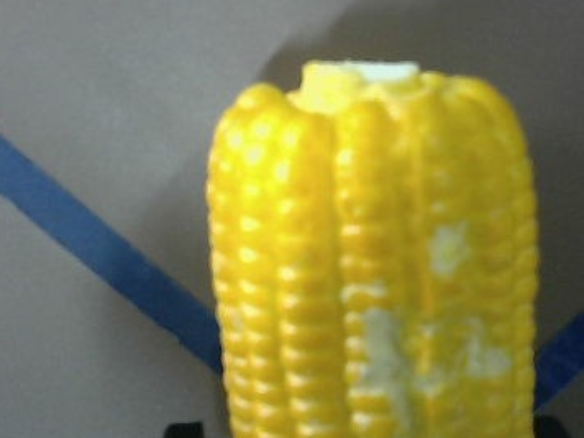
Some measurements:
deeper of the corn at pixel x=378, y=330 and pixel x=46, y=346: Pixel x=46, y=346
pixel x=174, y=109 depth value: 17 cm
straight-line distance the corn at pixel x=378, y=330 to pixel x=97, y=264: 9 cm
